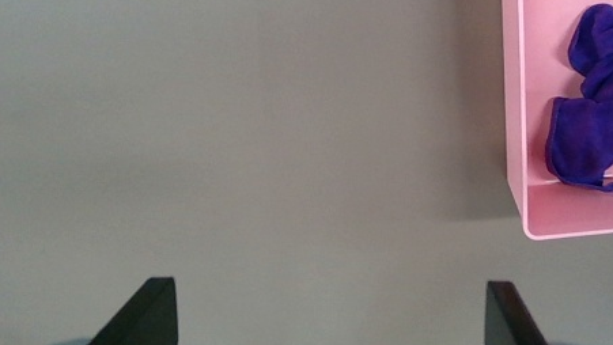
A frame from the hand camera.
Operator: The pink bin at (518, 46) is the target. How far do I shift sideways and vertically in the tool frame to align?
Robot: right: 14.4cm; up: 7.2cm
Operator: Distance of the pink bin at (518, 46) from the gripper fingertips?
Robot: ~35.2cm
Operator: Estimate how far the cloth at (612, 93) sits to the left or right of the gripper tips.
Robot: right: 25.6cm
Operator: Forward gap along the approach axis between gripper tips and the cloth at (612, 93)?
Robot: ~36.5cm
